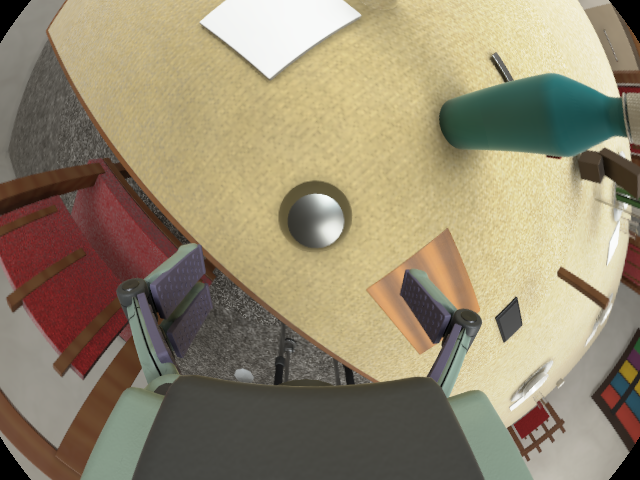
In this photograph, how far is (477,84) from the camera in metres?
0.201

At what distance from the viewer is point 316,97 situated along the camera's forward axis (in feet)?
0.689

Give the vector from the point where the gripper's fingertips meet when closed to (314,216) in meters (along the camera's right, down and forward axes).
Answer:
(0.003, -0.049, 0.102)

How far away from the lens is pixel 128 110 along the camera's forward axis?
0.622ft

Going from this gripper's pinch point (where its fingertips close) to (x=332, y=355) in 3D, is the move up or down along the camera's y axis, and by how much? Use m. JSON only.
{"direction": "down", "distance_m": 0.170}

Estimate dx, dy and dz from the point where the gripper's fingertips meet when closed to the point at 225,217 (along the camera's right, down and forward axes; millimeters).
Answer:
(-103, -51, 120)

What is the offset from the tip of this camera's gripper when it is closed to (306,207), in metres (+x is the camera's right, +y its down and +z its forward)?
(-0.005, -0.058, 0.100)

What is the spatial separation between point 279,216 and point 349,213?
0.078 m

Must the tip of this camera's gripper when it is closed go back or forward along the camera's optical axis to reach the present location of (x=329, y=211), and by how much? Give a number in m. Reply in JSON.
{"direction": "forward", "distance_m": 0.102}

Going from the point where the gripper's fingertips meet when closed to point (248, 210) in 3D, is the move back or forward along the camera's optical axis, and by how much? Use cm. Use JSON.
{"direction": "forward", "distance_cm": 11.9}

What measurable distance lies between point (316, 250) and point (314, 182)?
77 mm

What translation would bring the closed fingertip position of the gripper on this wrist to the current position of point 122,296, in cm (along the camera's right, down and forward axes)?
(-6.8, -0.3, -6.8)

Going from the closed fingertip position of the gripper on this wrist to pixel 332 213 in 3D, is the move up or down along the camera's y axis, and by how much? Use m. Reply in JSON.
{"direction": "up", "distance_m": 0.052}

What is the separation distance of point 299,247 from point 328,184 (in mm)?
78

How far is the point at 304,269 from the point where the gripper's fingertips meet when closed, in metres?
0.149

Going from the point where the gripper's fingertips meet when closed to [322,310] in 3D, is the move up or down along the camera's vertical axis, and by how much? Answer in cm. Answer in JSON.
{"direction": "down", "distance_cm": 7.2}

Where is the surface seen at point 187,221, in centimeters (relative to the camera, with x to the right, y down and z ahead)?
(-16.5, -2.3, 24.9)

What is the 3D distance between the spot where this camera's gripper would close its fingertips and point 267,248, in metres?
0.147

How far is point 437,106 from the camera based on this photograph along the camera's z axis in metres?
0.215

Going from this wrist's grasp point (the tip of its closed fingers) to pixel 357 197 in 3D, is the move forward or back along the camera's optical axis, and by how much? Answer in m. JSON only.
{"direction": "forward", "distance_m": 0.120}
